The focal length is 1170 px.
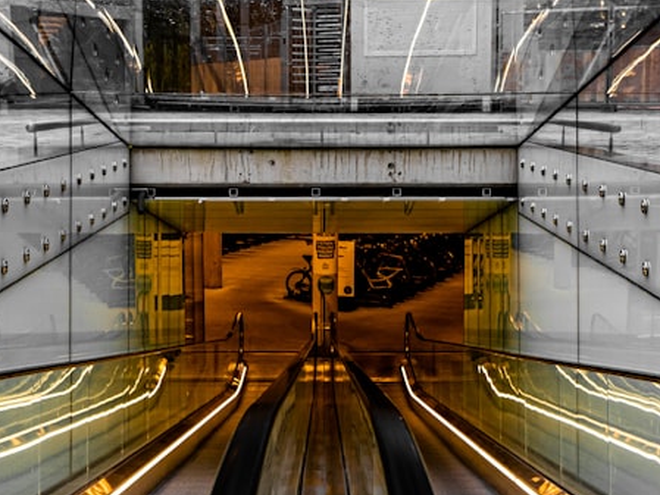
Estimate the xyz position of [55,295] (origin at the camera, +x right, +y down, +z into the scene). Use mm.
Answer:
(-2064, 366, 8767)

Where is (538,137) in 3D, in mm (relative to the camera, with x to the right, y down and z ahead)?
(2292, -1207, 12908)

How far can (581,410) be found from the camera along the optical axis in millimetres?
6384

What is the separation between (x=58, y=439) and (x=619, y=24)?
6.21 m

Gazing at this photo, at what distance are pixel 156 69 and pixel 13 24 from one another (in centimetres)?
690

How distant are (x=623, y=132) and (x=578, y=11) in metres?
4.08

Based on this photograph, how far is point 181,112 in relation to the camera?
49.1ft

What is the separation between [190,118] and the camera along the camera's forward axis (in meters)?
14.7

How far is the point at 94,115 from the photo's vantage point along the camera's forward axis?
11443 mm

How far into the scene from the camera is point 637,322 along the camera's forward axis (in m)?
7.57

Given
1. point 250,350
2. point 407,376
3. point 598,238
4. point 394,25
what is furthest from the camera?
point 250,350

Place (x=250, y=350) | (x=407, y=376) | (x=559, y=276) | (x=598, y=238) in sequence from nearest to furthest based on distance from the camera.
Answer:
(x=598, y=238) → (x=559, y=276) → (x=407, y=376) → (x=250, y=350)

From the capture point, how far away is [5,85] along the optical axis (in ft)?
23.7

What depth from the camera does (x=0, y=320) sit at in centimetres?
695

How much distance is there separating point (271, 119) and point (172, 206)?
9.42ft

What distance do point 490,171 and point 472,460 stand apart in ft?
24.2

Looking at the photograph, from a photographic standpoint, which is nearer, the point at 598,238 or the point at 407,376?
the point at 598,238

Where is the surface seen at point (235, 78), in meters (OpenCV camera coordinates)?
(-1.28, -2.29, 15.96)

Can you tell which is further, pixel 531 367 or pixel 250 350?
pixel 250 350

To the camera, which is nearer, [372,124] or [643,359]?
[643,359]

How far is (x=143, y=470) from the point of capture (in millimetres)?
6527

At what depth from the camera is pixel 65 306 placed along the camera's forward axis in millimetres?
9240

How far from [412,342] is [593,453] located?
54.2 feet
